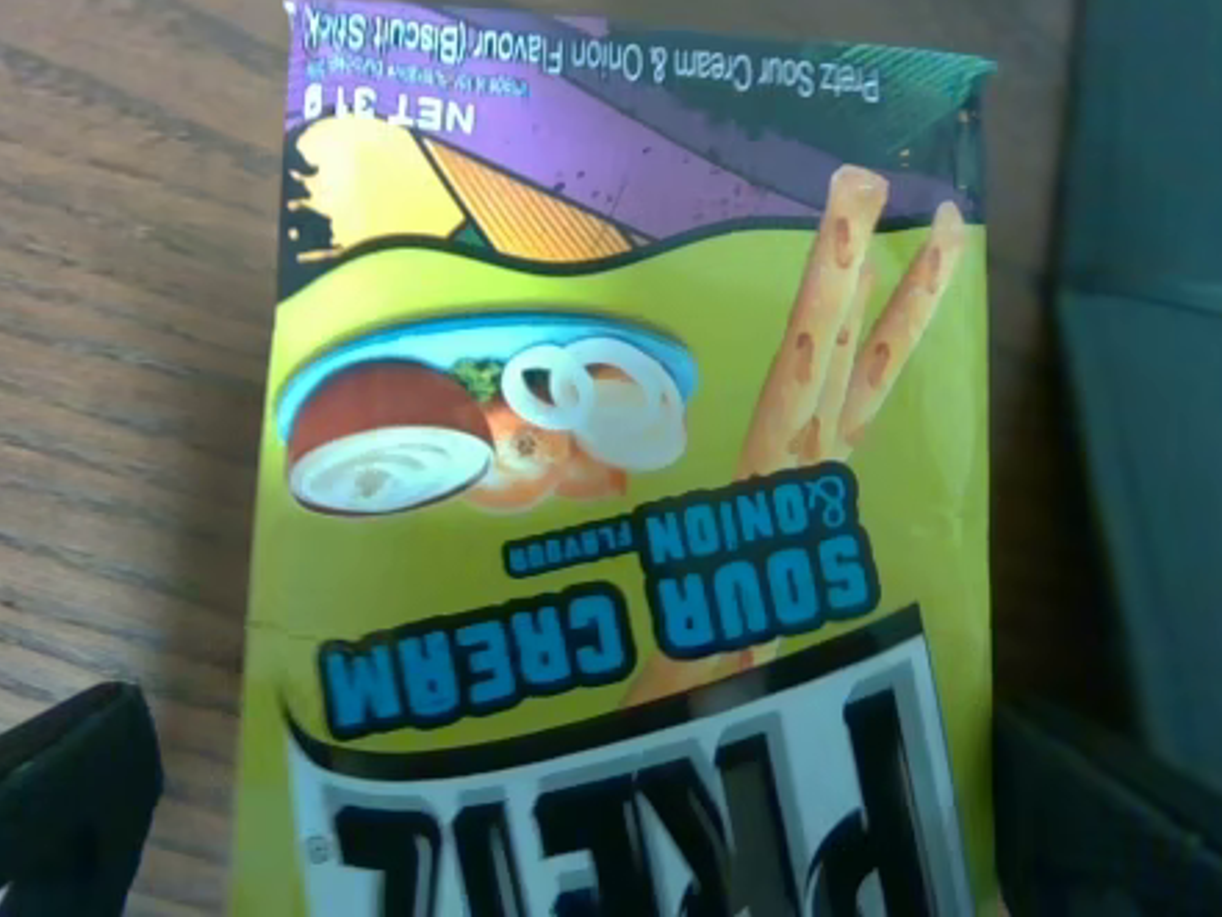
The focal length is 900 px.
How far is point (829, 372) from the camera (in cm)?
8.9
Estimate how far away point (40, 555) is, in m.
0.115
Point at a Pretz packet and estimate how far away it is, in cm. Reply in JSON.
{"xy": [619, 635], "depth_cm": 8.4}
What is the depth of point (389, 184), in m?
0.088
